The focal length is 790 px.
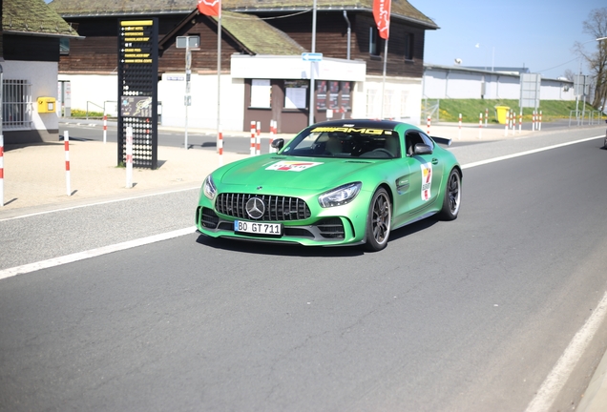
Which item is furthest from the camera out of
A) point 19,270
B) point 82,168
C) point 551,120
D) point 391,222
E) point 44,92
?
point 551,120

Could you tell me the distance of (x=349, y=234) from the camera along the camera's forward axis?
314 inches

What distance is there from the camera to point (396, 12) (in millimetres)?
45594

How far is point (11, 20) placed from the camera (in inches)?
1011

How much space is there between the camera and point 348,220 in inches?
313

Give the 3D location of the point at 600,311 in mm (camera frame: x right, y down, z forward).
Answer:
(2428, 861, 6473)

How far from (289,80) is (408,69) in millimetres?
14233

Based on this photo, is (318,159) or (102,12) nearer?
(318,159)

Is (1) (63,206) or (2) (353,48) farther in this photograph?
(2) (353,48)

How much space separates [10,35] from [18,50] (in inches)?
20.8

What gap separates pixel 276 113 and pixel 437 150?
27.2 meters

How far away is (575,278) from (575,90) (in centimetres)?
4952

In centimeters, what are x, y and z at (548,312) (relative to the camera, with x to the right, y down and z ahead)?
(197, 85, 637)

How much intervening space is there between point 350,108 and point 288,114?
4660mm

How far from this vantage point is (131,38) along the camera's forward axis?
59.1ft

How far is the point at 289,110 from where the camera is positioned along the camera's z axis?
37344 mm

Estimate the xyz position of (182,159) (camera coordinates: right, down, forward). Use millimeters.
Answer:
(-3211, -1231, 21078)

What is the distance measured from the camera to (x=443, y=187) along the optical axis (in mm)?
10438

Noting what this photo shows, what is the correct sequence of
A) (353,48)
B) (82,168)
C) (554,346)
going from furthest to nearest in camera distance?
1. (353,48)
2. (82,168)
3. (554,346)

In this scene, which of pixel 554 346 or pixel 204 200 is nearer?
pixel 554 346

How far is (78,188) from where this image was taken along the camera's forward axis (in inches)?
570

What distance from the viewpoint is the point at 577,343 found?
18.3 ft

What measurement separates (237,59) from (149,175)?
22.0 meters
